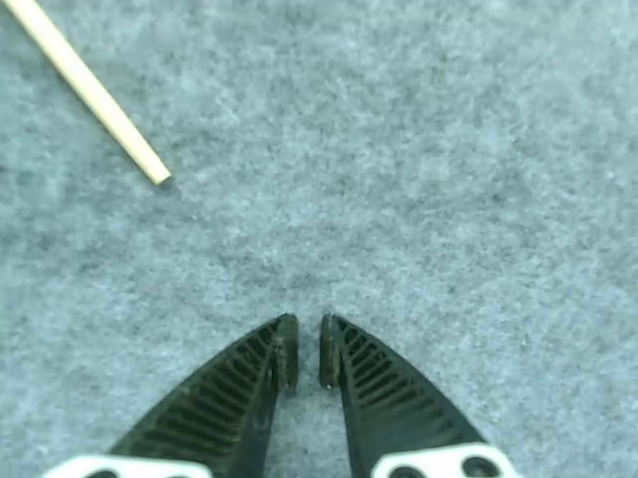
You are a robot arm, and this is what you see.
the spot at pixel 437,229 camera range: 121 mm
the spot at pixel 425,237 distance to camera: 121 mm
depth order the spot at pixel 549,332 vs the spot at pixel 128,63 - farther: The spot at pixel 549,332
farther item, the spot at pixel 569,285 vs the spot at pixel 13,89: The spot at pixel 569,285
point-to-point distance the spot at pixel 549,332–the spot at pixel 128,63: 132 mm
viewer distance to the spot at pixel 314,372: 121 mm
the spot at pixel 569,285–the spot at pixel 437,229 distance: 43 mm
